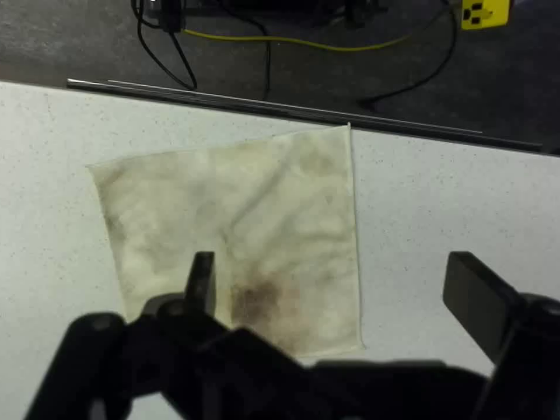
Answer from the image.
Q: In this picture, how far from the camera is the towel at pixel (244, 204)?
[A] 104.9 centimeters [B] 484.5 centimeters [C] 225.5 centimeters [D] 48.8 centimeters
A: [D]
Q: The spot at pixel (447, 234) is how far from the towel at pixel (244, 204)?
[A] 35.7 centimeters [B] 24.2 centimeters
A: [B]
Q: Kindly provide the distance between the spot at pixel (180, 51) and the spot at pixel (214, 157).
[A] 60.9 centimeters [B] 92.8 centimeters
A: [B]
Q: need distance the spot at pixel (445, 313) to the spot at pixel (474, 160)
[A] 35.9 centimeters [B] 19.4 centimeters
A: [B]
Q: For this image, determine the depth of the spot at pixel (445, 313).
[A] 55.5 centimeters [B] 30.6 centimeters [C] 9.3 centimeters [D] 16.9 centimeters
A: [A]
